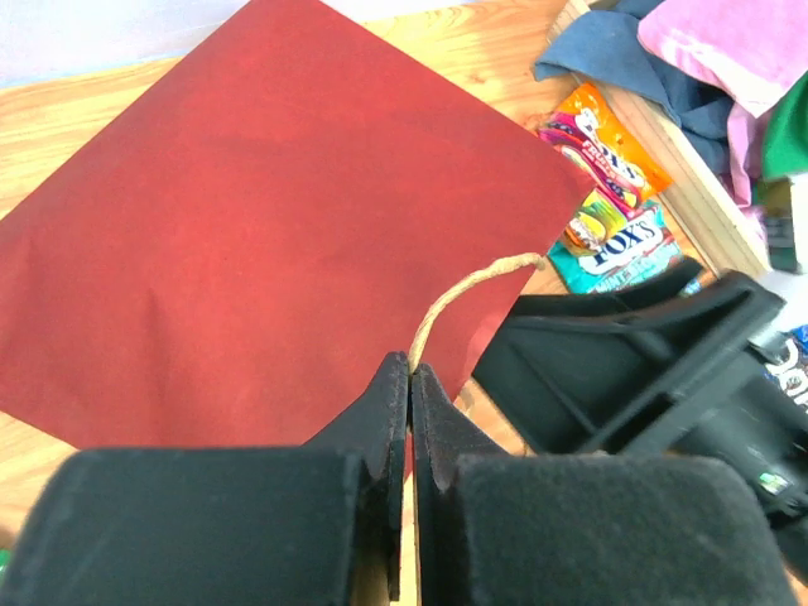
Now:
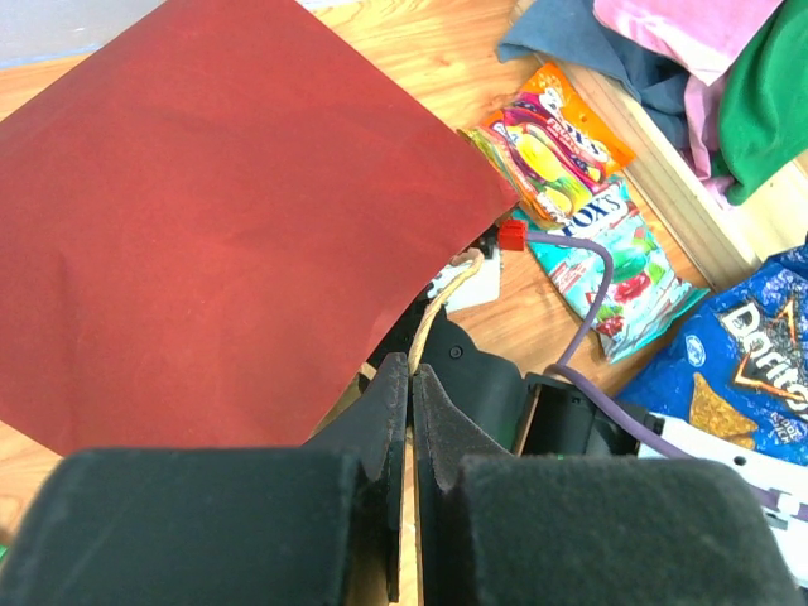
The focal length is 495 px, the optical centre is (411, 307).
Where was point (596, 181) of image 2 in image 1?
[632, 206]
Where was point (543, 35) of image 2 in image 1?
[582, 56]
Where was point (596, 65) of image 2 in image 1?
[636, 87]
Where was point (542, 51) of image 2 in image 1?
[580, 71]
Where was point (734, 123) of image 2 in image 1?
[779, 151]
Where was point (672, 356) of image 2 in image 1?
hidden
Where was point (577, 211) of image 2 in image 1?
[611, 238]
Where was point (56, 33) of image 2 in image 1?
[96, 47]
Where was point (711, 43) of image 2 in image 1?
[762, 74]
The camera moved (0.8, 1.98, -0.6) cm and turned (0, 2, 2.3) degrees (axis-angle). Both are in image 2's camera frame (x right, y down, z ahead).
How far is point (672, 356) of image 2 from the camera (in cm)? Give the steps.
In image 1: hidden, so can't triangulate
Estimated depth ~ 45.1 cm
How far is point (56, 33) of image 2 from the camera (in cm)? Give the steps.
In image 1: (96, 47)
Lens distortion: small
Corrected for the turn = (96, 47) rotated by (0, -2, -2.3) degrees = (61, 54)
Disparity in y = 54 - 33 = 21 px
Pixels from centre = 54 - 307 = -253 px
Depth = (focal length * move down - pixels from centre * move ahead) / disparity = (495 * 1.98 - (-253) * (-0.6)) / 21 = (980.1 - 151.8) / 21 = 828.3 / 21 = 39.4 cm
